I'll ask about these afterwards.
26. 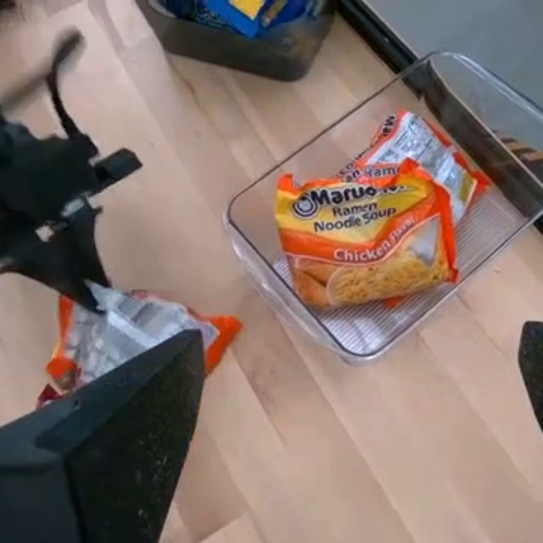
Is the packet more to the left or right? right
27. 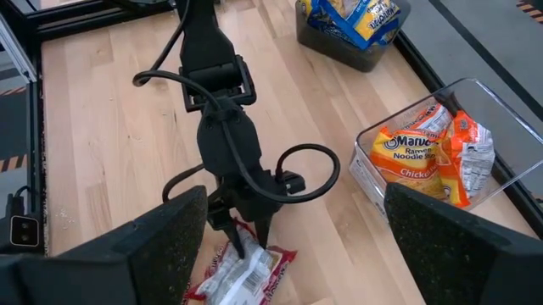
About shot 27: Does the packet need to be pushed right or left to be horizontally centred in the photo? left
